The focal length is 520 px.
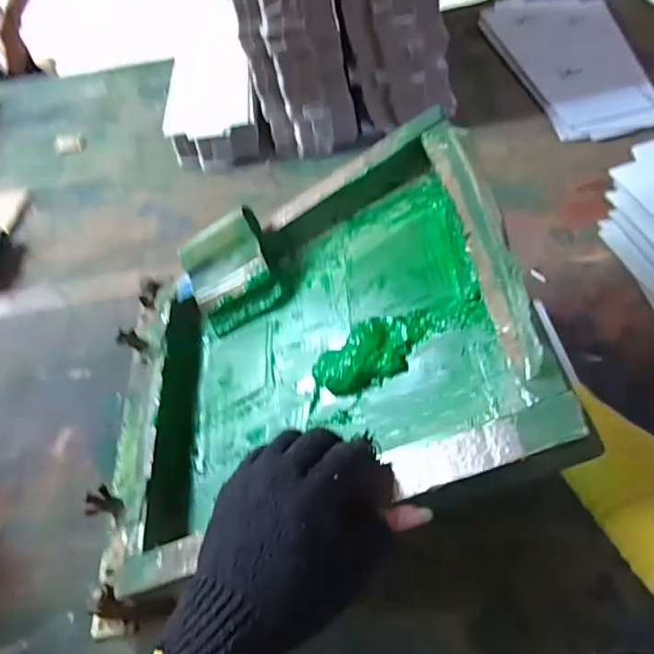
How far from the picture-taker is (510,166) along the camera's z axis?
2.698 ft

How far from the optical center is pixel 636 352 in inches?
23.31

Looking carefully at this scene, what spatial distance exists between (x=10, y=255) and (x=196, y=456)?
0.53 metres

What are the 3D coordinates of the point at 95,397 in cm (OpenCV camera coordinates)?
(-28.7, 8.7, 64.7)

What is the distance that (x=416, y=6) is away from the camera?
2.436 feet

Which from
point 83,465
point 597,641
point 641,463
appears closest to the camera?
point 641,463

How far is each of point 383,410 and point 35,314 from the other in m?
0.58

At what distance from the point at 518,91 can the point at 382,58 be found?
0.943 feet

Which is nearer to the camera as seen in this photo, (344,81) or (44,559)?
(44,559)

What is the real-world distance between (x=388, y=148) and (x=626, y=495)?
0.36m

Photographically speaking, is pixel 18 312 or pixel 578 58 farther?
pixel 578 58

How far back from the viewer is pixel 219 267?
576mm

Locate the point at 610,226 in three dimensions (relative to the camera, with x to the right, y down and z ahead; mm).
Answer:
(342, -122, 626)

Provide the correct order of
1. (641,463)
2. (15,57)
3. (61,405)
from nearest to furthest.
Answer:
1. (641,463)
2. (61,405)
3. (15,57)

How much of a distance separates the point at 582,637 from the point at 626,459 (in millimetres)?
185

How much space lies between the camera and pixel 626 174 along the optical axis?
0.61 metres

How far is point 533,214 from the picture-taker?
0.77 m

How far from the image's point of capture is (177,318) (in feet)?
2.04

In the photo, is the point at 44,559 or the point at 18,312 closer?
the point at 44,559

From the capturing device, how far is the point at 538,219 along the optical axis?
76.2 centimetres

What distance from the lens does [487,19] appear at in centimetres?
106.0

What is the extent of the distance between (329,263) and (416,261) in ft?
0.35

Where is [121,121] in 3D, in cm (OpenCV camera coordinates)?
(-40.8, -40.9, 102.9)
